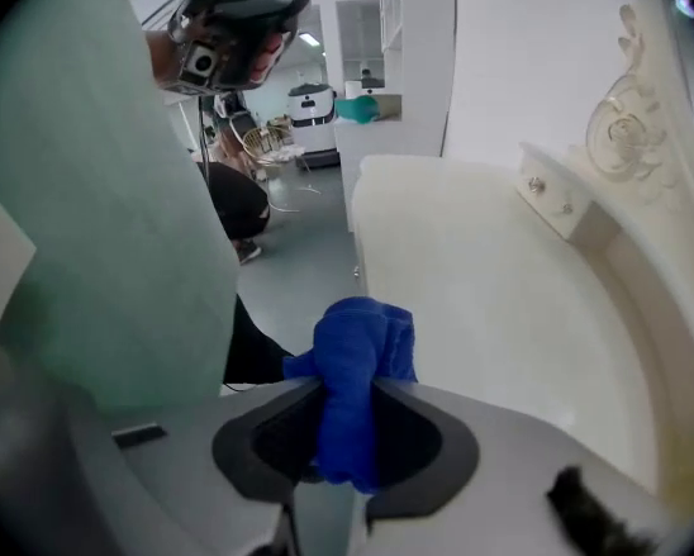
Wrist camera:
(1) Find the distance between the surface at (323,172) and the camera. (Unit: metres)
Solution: Approx. 2.22 metres.
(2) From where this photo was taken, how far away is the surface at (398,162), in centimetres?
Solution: Approx. 37 centimetres.
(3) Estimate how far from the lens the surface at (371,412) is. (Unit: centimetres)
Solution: Approx. 9 centimetres.
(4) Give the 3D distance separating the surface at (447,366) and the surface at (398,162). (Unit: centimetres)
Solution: Approx. 40 centimetres.
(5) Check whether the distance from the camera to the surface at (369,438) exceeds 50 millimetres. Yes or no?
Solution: Yes.
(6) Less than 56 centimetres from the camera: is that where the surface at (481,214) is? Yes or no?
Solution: Yes.
